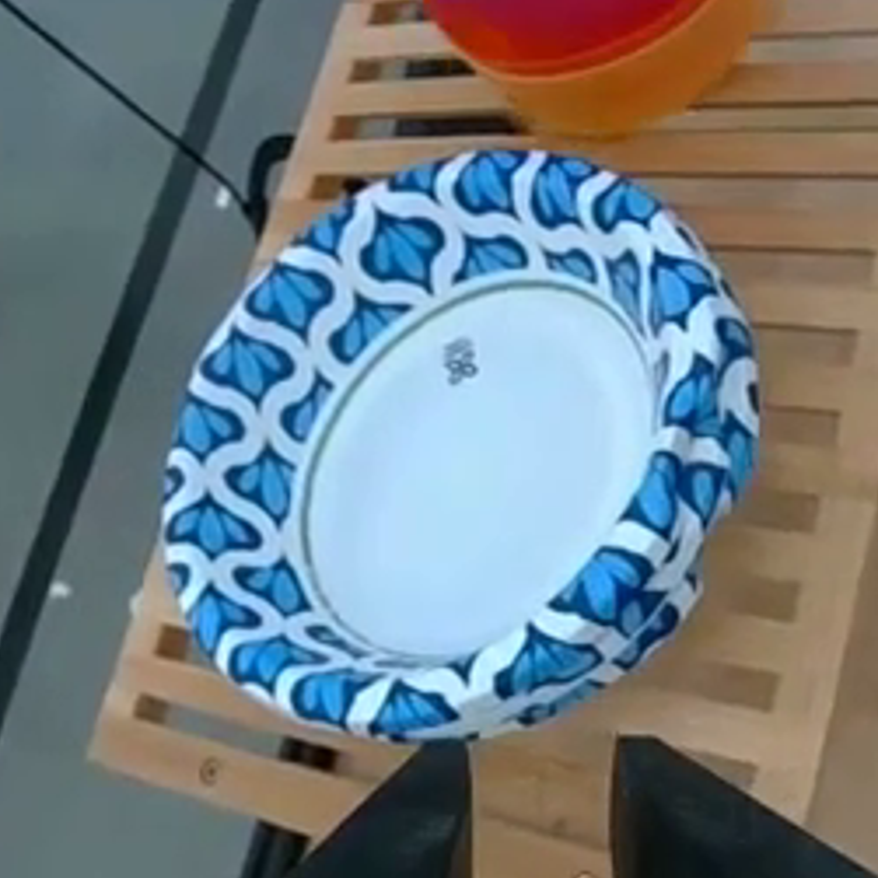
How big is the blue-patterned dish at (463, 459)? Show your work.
True size ≈ 18.2 cm
Opposite edges: (338, 728), (587, 165)
Size in the image = √((587 − 338)² + (728 − 165)²) = 616 px
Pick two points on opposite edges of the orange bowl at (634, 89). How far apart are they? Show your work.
True size ≈ 8.0 cm
Opposite edges: (522, 111), (764, 8)
Size in the image = √((764 − 522)² + (111 − 8)²) = 263 px
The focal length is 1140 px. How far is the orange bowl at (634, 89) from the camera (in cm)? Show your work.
Depth = focal length × true size ÷ size in the image = 1140 × 8.0 ÷ 263 = 34.7 cm
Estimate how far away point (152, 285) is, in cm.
189.0
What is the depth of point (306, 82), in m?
1.868
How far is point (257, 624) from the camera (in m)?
0.351
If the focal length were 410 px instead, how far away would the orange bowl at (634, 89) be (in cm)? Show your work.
Depth = focal length × true size ÷ size in the image = 410 × 8.0 ÷ 263 = 12.5 cm
